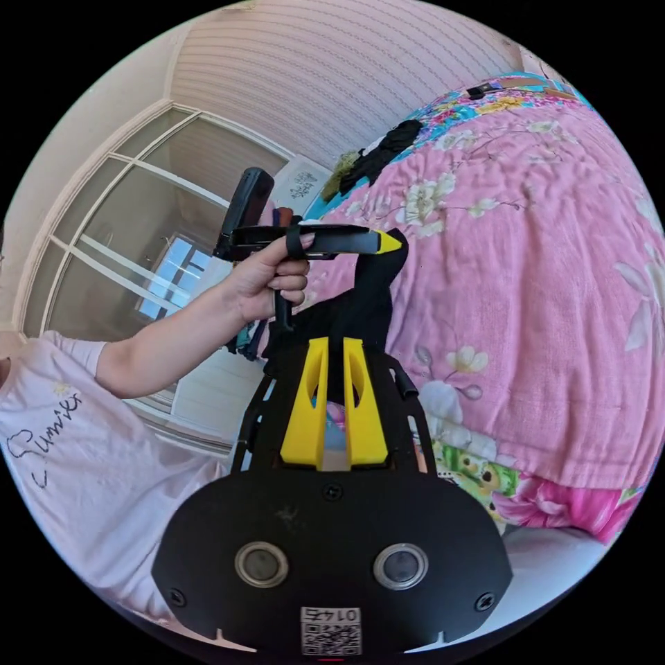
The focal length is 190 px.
[request] Judging by depth only, is pixel [448, 400] nearer to the viewer than pixel [241, 297]? Reply YES or NO.
[reply] YES
[request] how far away is pixel [321, 244] from the camera in this shot
[reply] 15.7 centimetres
[request] I want to know how far pixel [283, 280] is from the camera.
[reply] 18.6 centimetres
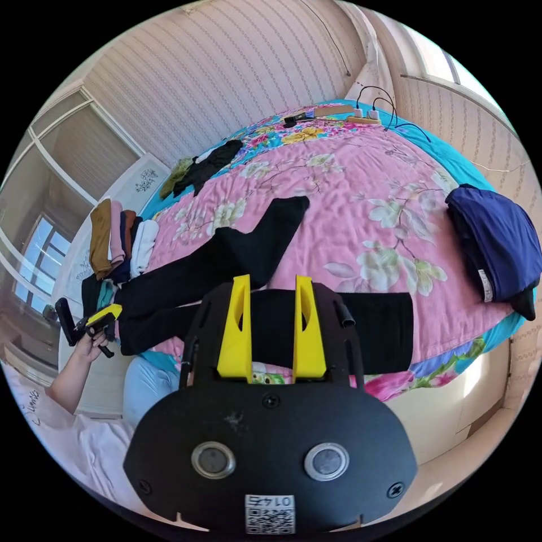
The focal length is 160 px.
[request] Judging by depth only, is pixel [160, 239] nearer to the viewer than pixel [384, 288]? Reply YES or NO.
[reply] NO
[request] how far away is pixel [375, 150] from the camera in this shot
[reply] 32.2 centimetres
[request] I want to know how far pixel [151, 270] is from the camera.
[reply] 52.2 centimetres
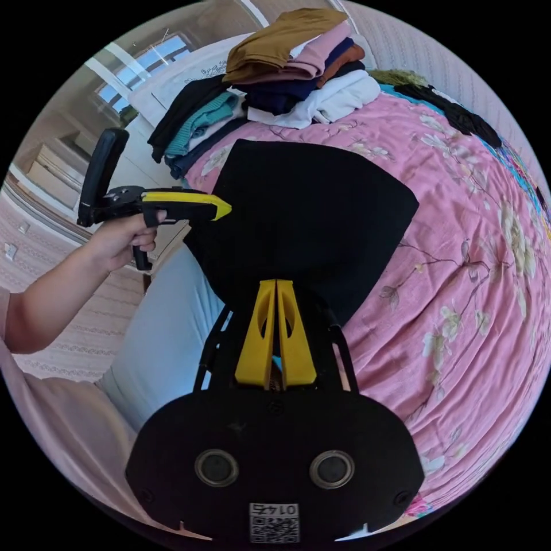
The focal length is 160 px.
[request] Judging by depth only, is pixel [396, 266] nearer to the viewer than pixel [177, 346]? Reply YES or NO.
[reply] YES
[request] how far away is pixel [391, 393] from the camera in this shot
[reply] 10.5 centimetres
[request] I want to know how far pixel [415, 255] is from the camera.
[reply] 12.7 centimetres
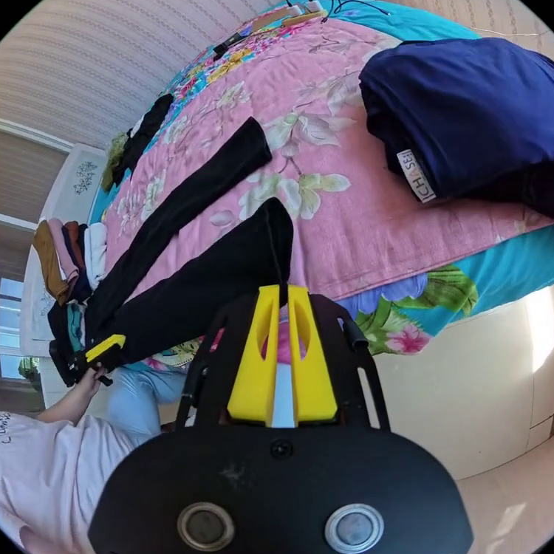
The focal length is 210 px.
[request] Judging by depth only, is pixel [221, 151] nearer to the viewer than pixel [323, 265]? Reply YES or NO.
[reply] NO
[request] how far away is pixel [137, 171] from the camera in this shot
[reply] 61.7 centimetres
[request] I want to know how far pixel [229, 391] is from the camera.
[reply] 6.2 centimetres
